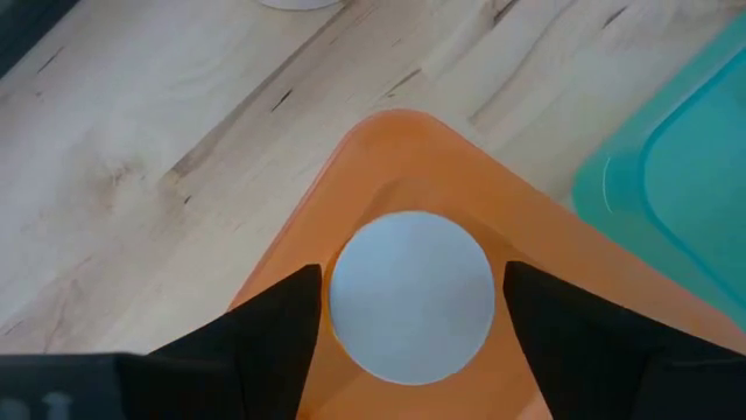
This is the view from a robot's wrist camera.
<question>Report the depth value at the white-capped bottle seen at [410, 295].
A) 56 mm
B) 32 mm
C) 99 mm
D) 174 mm</question>
<answer>C) 99 mm</answer>
<question>Which side of the fingers is the white-capped bottle seen at [410, 295] on, and how far over in mm?</question>
<answer>left 1 mm</answer>
